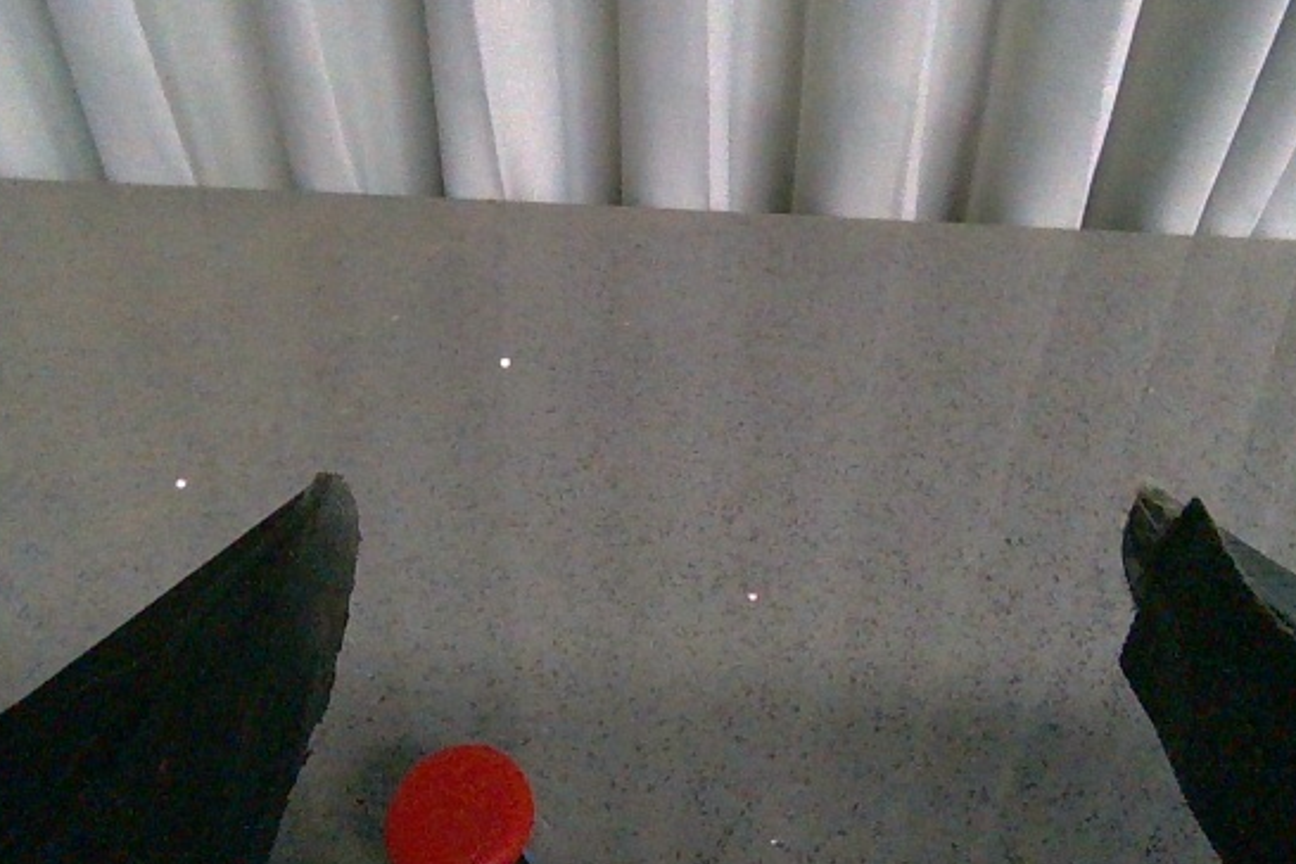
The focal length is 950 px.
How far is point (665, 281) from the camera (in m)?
0.62
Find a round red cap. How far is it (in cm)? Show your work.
Pixel: (461, 810)
Opposite edges: (388, 805), (535, 805)
Apparent span = 535 - 388 = 147 px
Real span: about 3.8 cm
Depth = focal length * real span / apparent span = 950 * 3.8 / 147 = 24.6 cm
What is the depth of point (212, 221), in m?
0.69
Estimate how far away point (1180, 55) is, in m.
0.60
